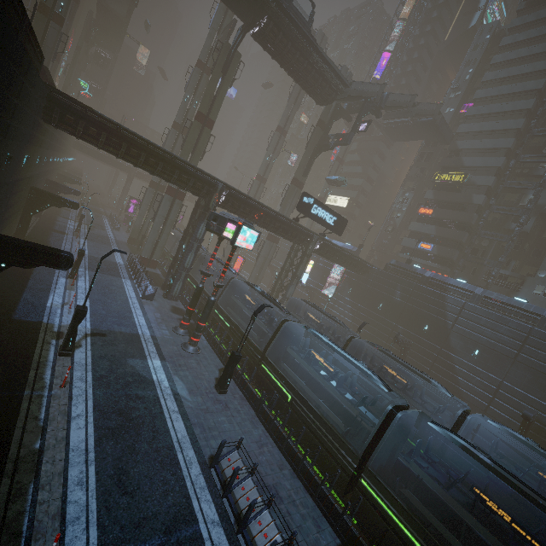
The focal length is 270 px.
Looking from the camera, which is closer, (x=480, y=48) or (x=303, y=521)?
(x=303, y=521)

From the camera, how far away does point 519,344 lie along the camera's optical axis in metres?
26.8

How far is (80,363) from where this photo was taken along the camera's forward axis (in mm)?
13047

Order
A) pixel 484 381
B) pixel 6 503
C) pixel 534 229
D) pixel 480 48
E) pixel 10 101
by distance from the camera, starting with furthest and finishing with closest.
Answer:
pixel 480 48
pixel 534 229
pixel 484 381
pixel 10 101
pixel 6 503

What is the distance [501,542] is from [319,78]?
39.2 meters

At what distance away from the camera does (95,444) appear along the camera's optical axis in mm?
9602

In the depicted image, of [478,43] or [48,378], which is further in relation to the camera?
[478,43]

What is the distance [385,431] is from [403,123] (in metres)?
54.8

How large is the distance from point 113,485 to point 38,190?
25829 millimetres

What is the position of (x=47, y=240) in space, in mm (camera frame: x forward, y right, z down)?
(27531, -22756, -3312)

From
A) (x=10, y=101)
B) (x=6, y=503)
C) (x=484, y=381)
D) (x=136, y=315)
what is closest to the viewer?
(x=6, y=503)

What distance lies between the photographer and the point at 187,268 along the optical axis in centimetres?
2597

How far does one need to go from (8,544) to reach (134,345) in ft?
34.4

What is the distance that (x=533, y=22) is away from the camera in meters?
42.8

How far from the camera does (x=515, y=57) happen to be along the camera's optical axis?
43.1m

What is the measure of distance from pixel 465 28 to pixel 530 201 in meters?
45.3

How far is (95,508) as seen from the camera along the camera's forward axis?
7.82 m

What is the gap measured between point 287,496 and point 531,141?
187 ft

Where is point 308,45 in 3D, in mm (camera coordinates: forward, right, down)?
(29203, 3787, -24321)

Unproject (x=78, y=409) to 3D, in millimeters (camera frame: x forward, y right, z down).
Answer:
(10656, -7609, 5311)

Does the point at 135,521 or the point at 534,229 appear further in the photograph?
the point at 534,229

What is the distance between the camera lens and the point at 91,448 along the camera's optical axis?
942cm

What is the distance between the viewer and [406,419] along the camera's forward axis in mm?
11969
